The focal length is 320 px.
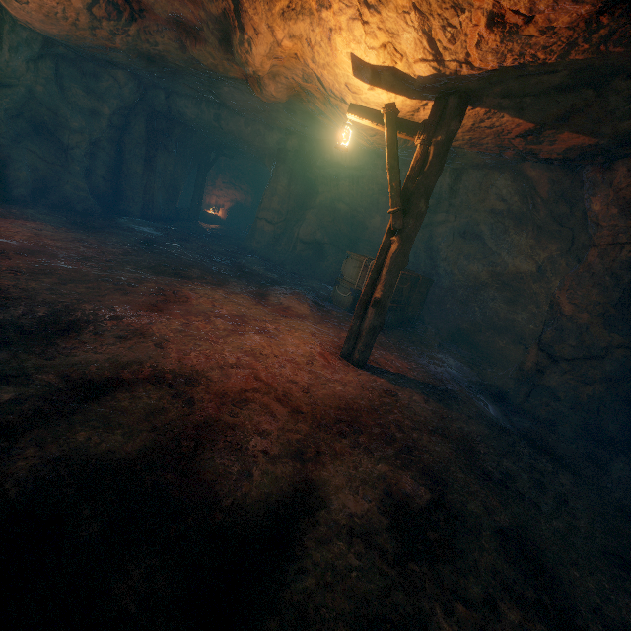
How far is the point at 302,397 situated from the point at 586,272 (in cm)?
611

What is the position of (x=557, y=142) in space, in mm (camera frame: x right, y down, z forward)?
(4187, -2993, 5457)

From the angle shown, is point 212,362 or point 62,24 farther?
point 62,24

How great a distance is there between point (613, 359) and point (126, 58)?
13.2m

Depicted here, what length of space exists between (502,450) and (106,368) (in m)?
5.54

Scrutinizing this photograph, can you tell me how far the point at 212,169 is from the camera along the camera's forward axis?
2206cm

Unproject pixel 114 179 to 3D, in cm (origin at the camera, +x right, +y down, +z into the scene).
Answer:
(-872, -589, 1372)

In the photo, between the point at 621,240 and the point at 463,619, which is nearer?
the point at 463,619

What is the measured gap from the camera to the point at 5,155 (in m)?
9.82

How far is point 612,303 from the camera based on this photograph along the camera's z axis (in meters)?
5.88

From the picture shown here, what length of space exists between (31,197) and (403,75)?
12107mm

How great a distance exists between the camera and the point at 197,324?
17.9 feet

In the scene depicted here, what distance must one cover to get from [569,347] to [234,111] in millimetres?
13290

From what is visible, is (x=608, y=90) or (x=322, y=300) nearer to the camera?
(x=608, y=90)

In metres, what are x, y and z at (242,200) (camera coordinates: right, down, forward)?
(-5.29, -8.27, 22.72)

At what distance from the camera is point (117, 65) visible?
31.7ft

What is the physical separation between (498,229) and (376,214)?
4912mm

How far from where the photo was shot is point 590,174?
6.11 m

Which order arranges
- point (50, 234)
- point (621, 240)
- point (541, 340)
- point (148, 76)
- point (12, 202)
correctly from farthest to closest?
1. point (148, 76)
2. point (12, 202)
3. point (50, 234)
4. point (541, 340)
5. point (621, 240)

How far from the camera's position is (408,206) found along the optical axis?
525cm

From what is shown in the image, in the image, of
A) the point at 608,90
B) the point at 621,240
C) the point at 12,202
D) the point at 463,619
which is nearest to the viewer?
the point at 463,619

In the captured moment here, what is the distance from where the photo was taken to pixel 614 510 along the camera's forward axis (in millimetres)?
4188

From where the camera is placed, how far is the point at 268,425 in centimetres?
364
